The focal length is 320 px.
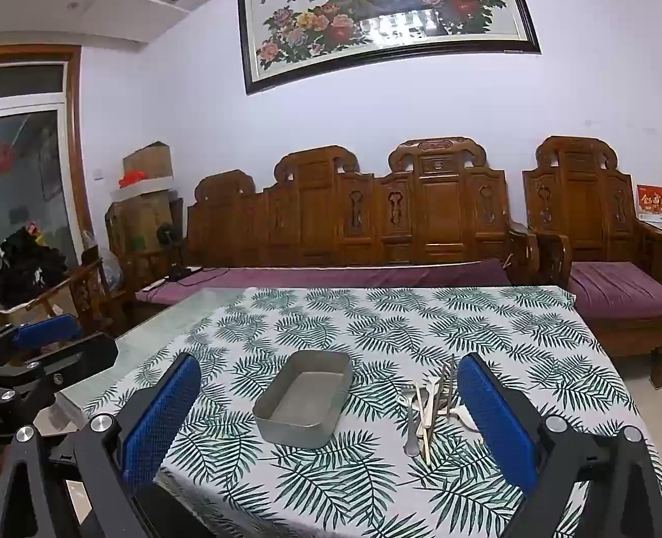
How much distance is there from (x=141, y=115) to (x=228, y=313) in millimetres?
2352

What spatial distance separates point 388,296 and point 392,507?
709mm

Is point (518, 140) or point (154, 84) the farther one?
point (154, 84)

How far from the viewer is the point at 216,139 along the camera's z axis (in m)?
2.018

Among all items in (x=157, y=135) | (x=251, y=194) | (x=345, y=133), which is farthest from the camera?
(x=157, y=135)

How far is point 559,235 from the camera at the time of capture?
2.950 ft

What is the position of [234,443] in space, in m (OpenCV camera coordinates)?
(-0.159, 0.289, 0.448)

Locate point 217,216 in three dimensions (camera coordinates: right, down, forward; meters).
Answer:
(-0.795, -0.369, 2.091)

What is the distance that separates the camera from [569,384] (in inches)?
16.98

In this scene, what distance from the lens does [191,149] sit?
2.125m

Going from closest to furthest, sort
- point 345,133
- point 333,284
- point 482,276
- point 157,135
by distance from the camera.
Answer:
1. point 482,276
2. point 333,284
3. point 345,133
4. point 157,135

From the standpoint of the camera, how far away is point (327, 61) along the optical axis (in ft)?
5.192

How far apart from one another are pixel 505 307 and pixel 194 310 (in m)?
1.026

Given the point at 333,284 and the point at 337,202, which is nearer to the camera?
the point at 333,284

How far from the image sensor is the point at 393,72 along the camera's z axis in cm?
149.0

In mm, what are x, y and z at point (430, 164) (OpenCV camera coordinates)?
(528, -552, 1549)

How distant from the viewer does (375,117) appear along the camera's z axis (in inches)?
63.35

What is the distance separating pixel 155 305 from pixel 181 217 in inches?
36.92

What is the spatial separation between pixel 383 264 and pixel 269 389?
123.6 centimetres

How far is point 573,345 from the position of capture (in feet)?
1.759

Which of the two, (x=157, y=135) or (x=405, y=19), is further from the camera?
(x=157, y=135)

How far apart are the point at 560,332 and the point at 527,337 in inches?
3.75

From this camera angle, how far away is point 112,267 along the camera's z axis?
1.793m
